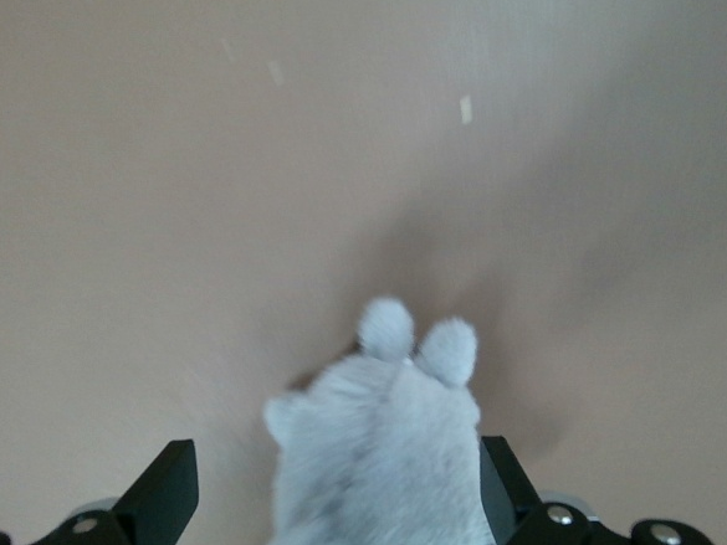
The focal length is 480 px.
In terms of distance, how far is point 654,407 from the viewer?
20.9 cm

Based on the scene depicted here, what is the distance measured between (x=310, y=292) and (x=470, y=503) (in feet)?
0.364

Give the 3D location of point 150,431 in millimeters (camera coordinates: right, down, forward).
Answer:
(-107, 80, 243)

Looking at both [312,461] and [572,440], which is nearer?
[312,461]

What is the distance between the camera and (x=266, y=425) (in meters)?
0.234

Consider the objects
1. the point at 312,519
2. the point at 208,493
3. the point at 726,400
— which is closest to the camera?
the point at 312,519

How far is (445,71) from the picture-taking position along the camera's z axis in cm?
20.5

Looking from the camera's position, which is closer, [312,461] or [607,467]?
[312,461]

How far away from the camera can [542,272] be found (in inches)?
8.24

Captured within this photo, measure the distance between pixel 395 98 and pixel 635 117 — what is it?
101 millimetres

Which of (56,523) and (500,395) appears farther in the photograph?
(56,523)

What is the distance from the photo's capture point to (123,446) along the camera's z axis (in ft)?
0.809

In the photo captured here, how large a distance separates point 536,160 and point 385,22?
0.288 ft

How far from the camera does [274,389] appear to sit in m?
0.231

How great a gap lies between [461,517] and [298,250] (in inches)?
5.09

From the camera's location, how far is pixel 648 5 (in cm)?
19.1

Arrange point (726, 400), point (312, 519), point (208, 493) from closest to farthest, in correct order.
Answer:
point (312, 519) → point (726, 400) → point (208, 493)

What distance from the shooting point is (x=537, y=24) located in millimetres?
198

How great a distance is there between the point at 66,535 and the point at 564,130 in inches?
8.36

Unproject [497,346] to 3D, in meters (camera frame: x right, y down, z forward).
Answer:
(0.060, 0.034, 0.216)

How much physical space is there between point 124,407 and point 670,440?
259 mm

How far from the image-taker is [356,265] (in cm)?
22.0

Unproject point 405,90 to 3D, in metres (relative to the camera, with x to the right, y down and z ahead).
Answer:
(0.018, -0.079, 0.208)
